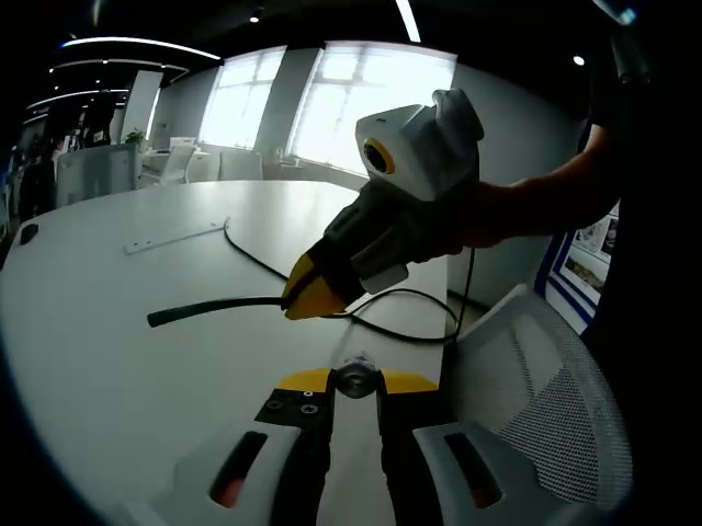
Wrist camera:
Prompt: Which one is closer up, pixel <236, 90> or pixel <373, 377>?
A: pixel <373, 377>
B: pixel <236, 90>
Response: A

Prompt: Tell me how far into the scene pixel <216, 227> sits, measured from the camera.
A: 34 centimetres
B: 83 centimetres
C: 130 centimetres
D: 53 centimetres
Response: D

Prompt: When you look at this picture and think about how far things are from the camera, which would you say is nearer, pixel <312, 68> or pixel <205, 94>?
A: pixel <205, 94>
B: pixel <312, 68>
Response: B

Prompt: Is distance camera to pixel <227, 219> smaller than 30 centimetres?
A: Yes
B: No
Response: B

